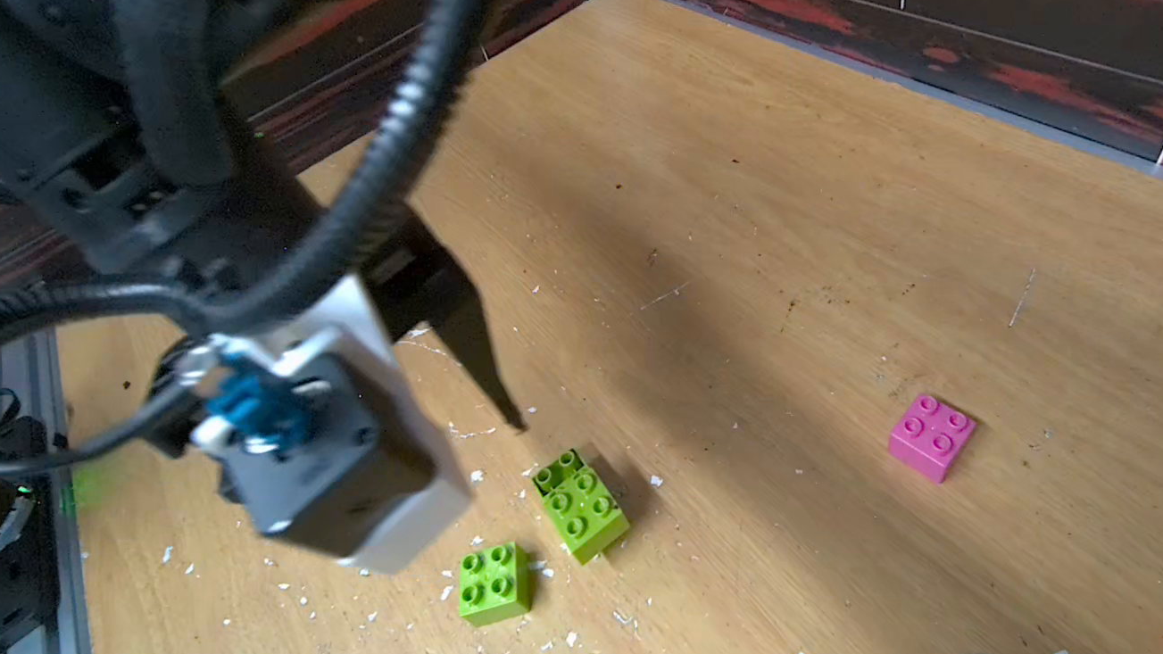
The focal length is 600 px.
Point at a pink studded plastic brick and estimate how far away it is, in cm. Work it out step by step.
Location: (933, 433)
Edges: (911, 466), (947, 406)
Size in pixels = √((947 − 911)² + (466 − 406)²) = 70 px
Actual size ≈ 3.6 cm
Distance from the camera = focal length × actual size / size in pixels = 600 × 3.6 / 70 = 30.9 cm
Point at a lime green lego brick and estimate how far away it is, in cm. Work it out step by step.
Location: (493, 574)
Edges: (459, 594), (529, 574)
Size in pixels = √((529 − 459)² + (594 − 574)²) = 73 px
Actual size ≈ 3.8 cm
Distance from the camera = focal length × actual size / size in pixels = 600 × 3.8 / 73 = 31.2 cm
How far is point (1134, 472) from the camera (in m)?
0.305
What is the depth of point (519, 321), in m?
0.454
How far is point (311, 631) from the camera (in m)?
0.341
